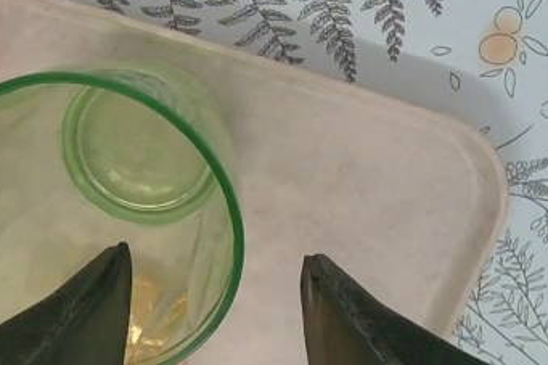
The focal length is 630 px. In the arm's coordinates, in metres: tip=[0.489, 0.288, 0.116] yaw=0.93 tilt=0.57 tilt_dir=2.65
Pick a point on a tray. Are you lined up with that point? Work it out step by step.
Tray: at (381, 203)
Spot straight below the gripper: (244, 157)
Gap right in the picture ≈ 0.053 m
Gap up in the picture ≈ -0.017 m
Picture right, in the arm's axes = (cos(yaw), sin(yaw)) = (cos(0.93), sin(0.93)) = (0.598, 0.802)
Picture up, in the arm's axes = (-sin(yaw), cos(yaw)) = (-0.802, 0.598)
Move = gap right × picture right + gap up × picture up = 0.053 × (0.598, 0.802) + (-0.017) × (-0.802, 0.598) = (0.045, 0.032) m
New position = tip + move = (0.489, 0.288) + (0.045, 0.032) = (0.534, 0.320) m
Distance to move = √(0.045² + 0.032²) = 0.055 m
Lined up (within 0.02 m)? 0.055 ≥ 0.02, so no
